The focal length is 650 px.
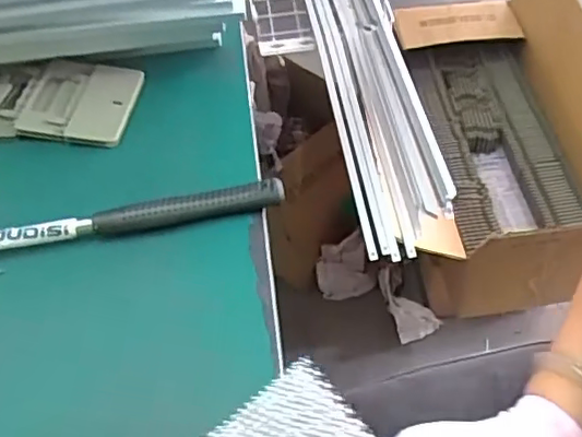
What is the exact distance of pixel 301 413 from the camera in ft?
1.291

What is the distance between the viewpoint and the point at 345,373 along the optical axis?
1.194 meters

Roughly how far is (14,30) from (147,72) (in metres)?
0.105

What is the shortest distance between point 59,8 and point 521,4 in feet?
2.842

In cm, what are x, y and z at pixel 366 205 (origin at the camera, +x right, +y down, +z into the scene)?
(9.4, -1.5, 79.1)

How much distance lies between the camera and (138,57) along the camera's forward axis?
0.583 meters

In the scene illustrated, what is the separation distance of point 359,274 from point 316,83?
15.44 inches

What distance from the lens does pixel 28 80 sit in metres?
0.586

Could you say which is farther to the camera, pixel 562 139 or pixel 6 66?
pixel 562 139

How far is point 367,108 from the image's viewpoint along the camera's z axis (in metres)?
0.868

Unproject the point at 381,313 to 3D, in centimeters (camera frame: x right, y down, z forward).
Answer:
(17.8, 18.3, 125.2)

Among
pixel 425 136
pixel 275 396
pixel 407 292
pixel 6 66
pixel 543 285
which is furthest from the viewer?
pixel 407 292

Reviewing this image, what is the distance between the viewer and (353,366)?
47.42 inches

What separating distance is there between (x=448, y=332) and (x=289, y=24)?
62.3 cm

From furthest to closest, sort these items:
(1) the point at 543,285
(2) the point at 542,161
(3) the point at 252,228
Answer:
(2) the point at 542,161 → (1) the point at 543,285 → (3) the point at 252,228

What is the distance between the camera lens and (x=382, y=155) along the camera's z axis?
2.802ft

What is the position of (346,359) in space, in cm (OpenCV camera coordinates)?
(10.8, 26.2, 121.6)

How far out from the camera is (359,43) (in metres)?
0.902

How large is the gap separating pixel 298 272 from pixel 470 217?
38.5 centimetres

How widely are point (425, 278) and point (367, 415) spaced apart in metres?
0.655

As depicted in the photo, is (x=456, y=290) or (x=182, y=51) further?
(x=456, y=290)

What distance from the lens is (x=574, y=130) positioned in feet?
4.058
